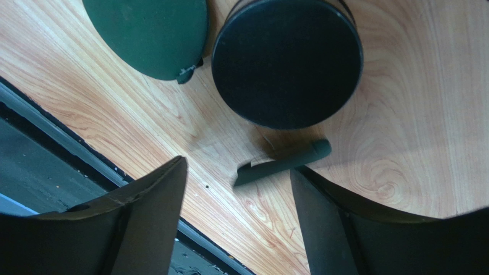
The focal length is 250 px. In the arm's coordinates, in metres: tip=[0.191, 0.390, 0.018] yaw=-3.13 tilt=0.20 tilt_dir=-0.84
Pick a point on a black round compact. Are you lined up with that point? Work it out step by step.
Black round compact: pixel (287, 55)
Where the gripper would land: (241, 158)
Offset right in the picture ≈ 0.020 m
Offset up in the picture ≈ 0.083 m
Picture right, in the arm's axes = (cos(yaw), sin(yaw)) = (cos(-3.13), sin(-3.13)) = (-1.000, -0.012)
Picture up, in the arm's axes = (-sin(yaw), cos(yaw)) = (0.012, -1.000)
Move = offset right · picture right + offset up · picture up = 0.020 · (-1.000, -0.012) + 0.083 · (0.012, -1.000) = (-0.019, -0.083) m
Target = tip + move = (0.191, 0.390) + (-0.019, -0.083) = (0.172, 0.307) m
Length of the move = √((-0.019)² + (-0.083)²) = 0.085 m
Lined up (within 0.02 m)? 0.085 ≥ 0.02, so no
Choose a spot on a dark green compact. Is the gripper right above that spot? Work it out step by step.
Dark green compact: pixel (153, 31)
Where the gripper would land: (241, 158)
Offset right in the picture ≈ -0.033 m
Offset up in the picture ≈ 0.079 m
Picture right, in the arm's axes = (cos(yaw), sin(yaw)) = (cos(-3.13), sin(-3.13)) = (-1.000, -0.012)
Picture up, in the arm's axes = (-sin(yaw), cos(yaw)) = (0.012, -1.000)
Move = offset right · picture right + offset up · picture up = -0.033 · (-1.000, -0.012) + 0.079 · (0.012, -1.000) = (0.034, -0.079) m
Target = tip + move = (0.191, 0.390) + (0.034, -0.079) = (0.225, 0.311) m
Length of the move = √(0.034² + (-0.079)²) = 0.086 m
Lined up (within 0.02 m)? 0.086 ≥ 0.02, so no
